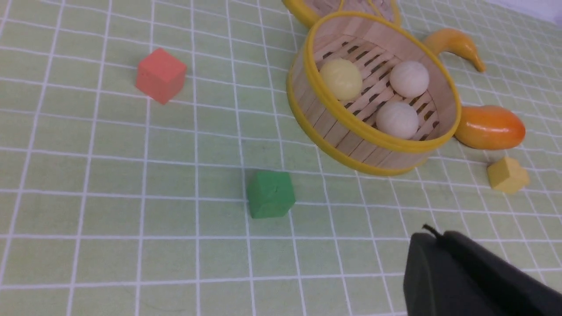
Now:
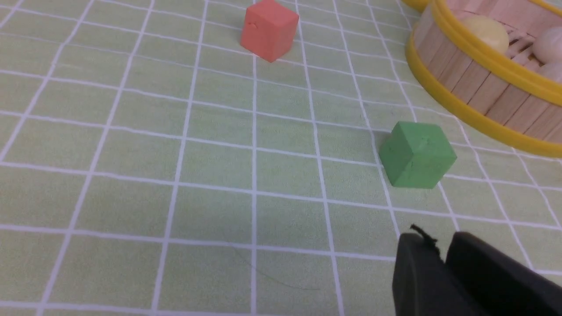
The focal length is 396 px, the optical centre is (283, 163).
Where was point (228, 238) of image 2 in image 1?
[119, 278]
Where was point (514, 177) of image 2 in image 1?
[350, 198]
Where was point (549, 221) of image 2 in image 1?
[365, 234]
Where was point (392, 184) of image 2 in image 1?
[252, 217]
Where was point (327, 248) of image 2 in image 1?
[194, 277]
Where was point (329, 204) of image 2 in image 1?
[200, 241]
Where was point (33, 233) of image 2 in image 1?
out of view
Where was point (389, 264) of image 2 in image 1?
[240, 283]
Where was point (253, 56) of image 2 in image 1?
[148, 99]
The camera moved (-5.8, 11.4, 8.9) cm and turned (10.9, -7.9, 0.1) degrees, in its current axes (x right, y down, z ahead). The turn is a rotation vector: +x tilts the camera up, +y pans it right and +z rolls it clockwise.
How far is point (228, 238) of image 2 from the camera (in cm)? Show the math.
Match in image 1: (119, 278)
Lens distortion: small
Corrected for the turn = (119, 278) rotated by (-10.9, 7.9, -0.1) degrees = (171, 358)
Shift in y = 358 - 238 = 120 px
Pixels from centre = 358 - 163 = 195 px
Depth = (focal length · move down - pixels from centre · move ahead) / shift = (396 · 11.4 - 195 · 8.9) / 120 = (4514.4 - 1735.5) / 120 = 2778.9 / 120 = 23.2 cm
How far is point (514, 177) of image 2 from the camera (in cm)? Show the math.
Match in image 1: (350, 198)
Lens distortion: small
Corrected for the turn = (350, 198) rotated by (-10.9, 7.9, -0.1) degrees = (412, 279)
Shift in x = 412 - 514 = -102 px
Pixels from centre = 412 - 283 = 129 px
Depth = (focal length · move right - pixels from centre · move ahead) / shift = (396 · (-5.8) - 129 · 8.9) / (-102) = (-2296.8 - 1148.1) / (-102) = -3444.9 / (-102) = 33.8 cm
